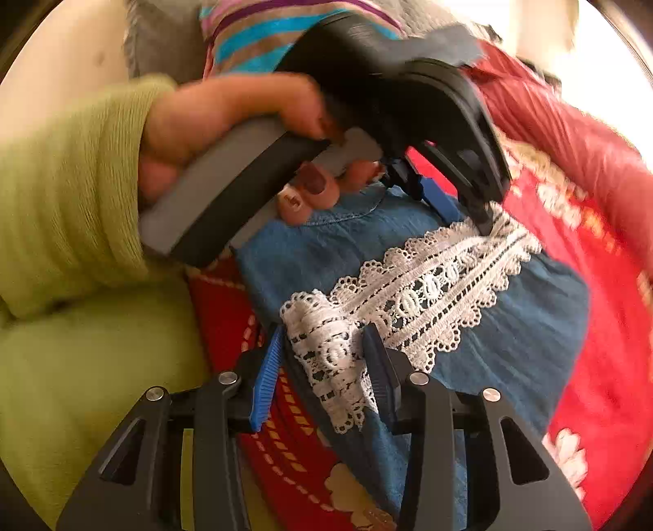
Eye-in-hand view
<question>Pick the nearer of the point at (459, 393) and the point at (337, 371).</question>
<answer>Should be the point at (459, 393).</answer>
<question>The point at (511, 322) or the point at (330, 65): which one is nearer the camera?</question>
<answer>the point at (330, 65)</answer>
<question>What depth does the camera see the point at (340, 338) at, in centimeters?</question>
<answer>Around 11.9 centimeters.</answer>
